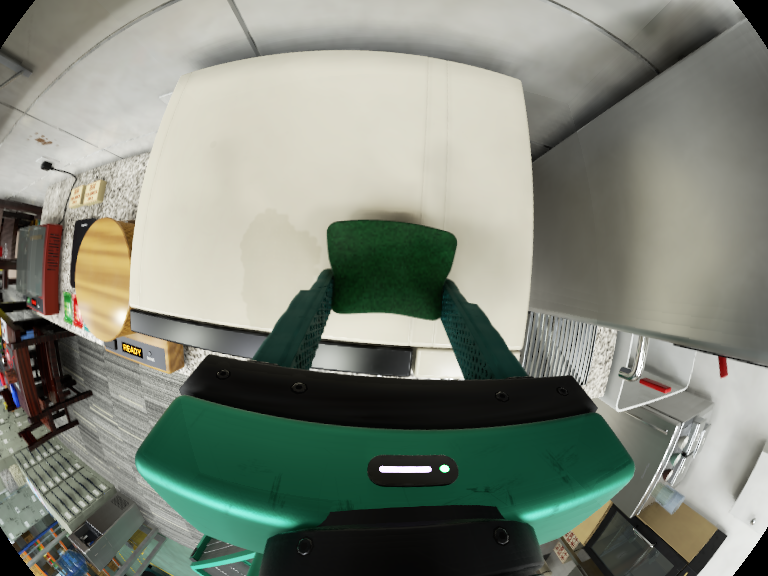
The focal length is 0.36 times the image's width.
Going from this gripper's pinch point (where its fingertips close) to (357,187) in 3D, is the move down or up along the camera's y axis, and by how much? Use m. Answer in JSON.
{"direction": "up", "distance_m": 0.092}

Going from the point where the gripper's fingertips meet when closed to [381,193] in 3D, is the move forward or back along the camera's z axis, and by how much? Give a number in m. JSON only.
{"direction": "forward", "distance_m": 0.029}

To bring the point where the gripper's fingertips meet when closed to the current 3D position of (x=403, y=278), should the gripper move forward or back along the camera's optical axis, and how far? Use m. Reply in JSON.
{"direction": "back", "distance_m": 0.020}

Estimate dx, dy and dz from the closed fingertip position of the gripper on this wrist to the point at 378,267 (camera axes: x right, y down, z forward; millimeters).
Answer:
(-6, -14, -21)

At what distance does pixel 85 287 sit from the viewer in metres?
0.325

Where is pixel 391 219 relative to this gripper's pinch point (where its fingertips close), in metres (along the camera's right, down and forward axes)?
(0.004, -0.061, 0.030)

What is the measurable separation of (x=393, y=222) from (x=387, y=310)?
0.202 feet

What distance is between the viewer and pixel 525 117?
0.239 m

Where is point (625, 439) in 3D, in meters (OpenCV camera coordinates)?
(1.214, 0.762, 0.831)

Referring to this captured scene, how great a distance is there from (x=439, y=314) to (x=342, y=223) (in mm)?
94

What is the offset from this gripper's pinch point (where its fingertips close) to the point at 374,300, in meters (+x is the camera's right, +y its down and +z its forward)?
(-0.009, 0.008, -0.021)

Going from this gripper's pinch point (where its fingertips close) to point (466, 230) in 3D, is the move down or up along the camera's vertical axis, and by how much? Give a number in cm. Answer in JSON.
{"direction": "up", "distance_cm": 5.4}

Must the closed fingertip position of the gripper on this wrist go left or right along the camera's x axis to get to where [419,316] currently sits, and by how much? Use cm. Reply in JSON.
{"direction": "right", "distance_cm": 2.2}

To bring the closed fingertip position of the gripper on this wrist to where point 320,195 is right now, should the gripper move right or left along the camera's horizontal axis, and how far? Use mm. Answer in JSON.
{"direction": "left", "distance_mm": 61}

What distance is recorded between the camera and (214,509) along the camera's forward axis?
3.4 cm

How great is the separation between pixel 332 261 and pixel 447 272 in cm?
8.1

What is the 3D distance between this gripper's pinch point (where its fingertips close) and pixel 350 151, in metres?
0.136

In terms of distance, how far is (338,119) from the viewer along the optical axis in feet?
0.764

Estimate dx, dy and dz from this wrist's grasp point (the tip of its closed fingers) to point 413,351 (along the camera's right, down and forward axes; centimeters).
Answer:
(2.7, 6.3, 5.7)

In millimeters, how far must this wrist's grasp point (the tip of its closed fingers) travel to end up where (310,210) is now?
103
